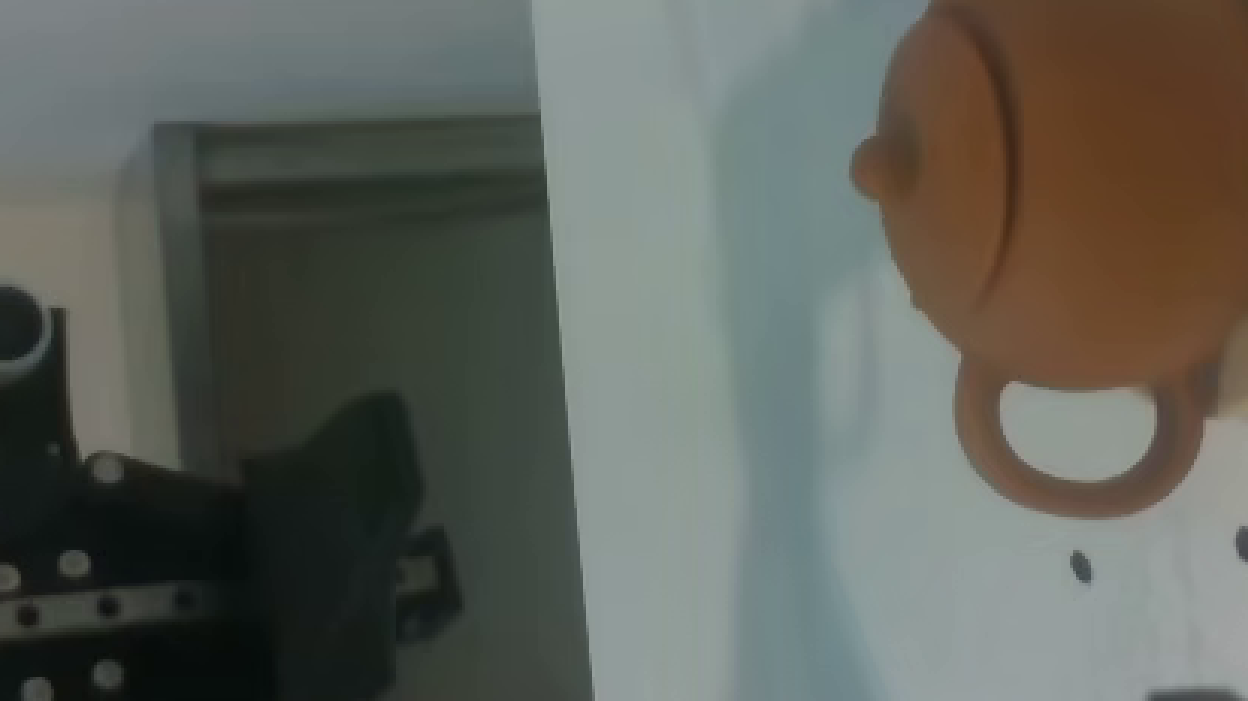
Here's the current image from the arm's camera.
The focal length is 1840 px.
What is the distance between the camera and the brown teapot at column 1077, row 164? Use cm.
32.2 centimetres
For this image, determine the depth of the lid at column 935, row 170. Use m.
0.329 metres
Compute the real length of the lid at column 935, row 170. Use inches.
2.3 inches
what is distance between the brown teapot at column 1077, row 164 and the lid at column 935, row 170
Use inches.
1.0 inches
